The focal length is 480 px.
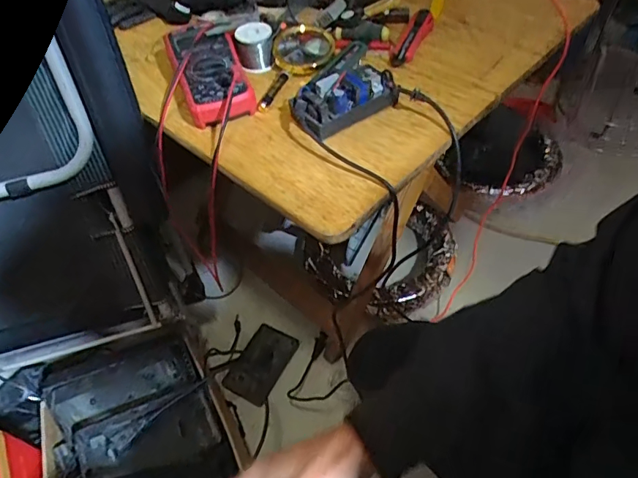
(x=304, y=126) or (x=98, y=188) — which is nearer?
(x=304, y=126)

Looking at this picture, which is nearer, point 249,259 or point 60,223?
point 60,223

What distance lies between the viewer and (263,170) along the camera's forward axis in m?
0.563

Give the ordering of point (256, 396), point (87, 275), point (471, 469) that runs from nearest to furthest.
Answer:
point (471, 469)
point (87, 275)
point (256, 396)

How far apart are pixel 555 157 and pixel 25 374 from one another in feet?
4.249

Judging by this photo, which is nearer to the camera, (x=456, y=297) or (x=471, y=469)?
(x=471, y=469)

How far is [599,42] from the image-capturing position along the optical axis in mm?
1391

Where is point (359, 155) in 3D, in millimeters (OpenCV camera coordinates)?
(48, -100, 573)

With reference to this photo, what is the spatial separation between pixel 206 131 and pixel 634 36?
104.5 centimetres

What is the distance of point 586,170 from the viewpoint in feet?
4.265

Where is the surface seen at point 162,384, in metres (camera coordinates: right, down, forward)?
(-0.265, 0.246, 0.813)

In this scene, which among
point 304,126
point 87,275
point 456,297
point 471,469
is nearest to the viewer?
point 471,469

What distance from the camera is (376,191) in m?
0.532

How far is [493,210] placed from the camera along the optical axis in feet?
3.792

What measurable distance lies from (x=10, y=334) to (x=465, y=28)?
840mm

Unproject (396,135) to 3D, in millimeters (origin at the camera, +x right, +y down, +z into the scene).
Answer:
(95, -127, 589)

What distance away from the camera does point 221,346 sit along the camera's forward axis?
1062 mm

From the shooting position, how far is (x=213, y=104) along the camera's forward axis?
0.586m

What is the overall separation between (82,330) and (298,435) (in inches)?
17.69

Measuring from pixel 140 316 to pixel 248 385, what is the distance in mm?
281

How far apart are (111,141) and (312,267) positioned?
54.5 centimetres

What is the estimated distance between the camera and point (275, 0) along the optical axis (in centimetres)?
74.6

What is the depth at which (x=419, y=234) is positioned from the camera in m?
1.172
